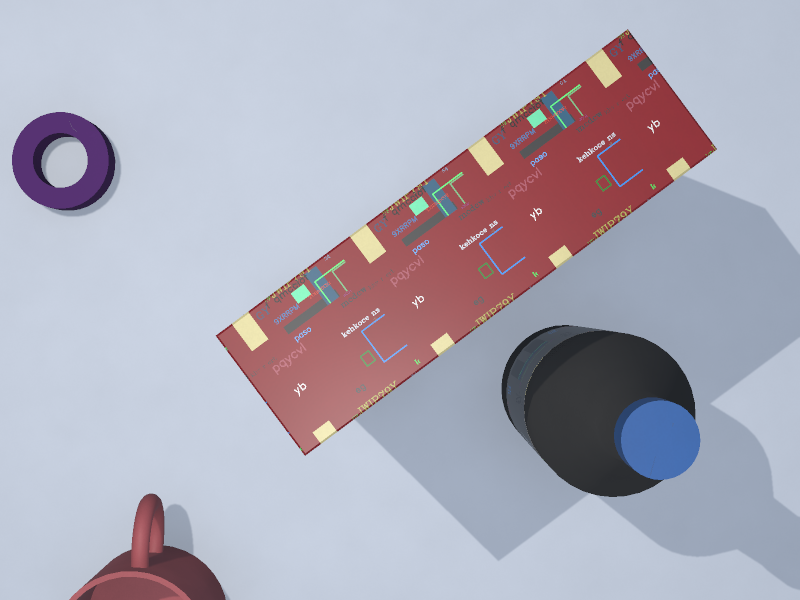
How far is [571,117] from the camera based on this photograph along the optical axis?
53.8cm

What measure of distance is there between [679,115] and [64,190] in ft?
1.321

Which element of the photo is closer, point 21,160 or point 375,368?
point 375,368

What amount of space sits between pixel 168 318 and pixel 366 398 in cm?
30.9

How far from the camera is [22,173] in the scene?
801 mm

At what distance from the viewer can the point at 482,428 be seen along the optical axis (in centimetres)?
82.0

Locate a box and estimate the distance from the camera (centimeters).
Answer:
[466, 242], 53.8 centimeters

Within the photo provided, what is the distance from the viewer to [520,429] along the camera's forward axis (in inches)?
28.68

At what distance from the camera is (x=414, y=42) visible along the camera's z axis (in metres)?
0.820

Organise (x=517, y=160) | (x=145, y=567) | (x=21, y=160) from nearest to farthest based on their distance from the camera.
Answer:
(x=517, y=160) → (x=145, y=567) → (x=21, y=160)

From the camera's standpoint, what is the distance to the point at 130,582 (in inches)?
32.12

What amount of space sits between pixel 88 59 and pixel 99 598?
321 millimetres

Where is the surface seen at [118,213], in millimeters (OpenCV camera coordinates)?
(-168, -52, 820)

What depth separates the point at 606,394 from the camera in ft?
1.917

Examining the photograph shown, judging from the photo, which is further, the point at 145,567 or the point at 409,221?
the point at 145,567

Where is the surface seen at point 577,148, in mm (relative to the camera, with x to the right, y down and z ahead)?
(70, -59, 538)

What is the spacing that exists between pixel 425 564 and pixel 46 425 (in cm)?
24.1

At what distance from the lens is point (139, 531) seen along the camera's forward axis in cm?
75.0
